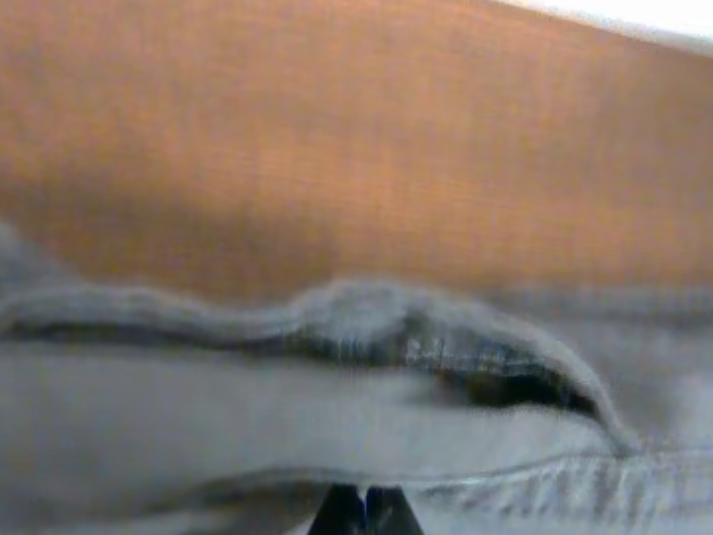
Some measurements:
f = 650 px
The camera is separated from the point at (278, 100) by 7.5 inches.
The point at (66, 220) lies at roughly 6.1 inches from the camera.
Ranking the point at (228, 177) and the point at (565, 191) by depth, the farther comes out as the point at (565, 191).
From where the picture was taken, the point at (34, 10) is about 6.9 inches away.
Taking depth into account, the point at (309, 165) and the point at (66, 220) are 2.6 inches apart.
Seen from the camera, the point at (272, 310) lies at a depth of 6.5 inches.
